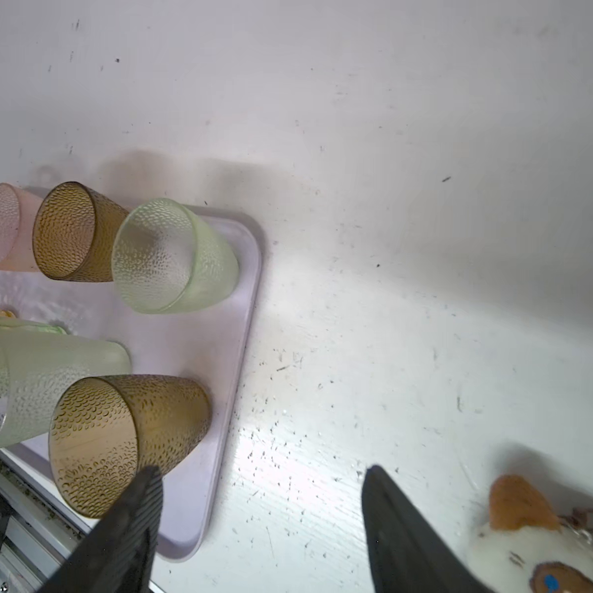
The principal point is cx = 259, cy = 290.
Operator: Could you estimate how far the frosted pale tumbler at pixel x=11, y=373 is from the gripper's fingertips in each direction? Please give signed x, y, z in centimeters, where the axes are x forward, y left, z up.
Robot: [12.0, 16.1, 0.0]
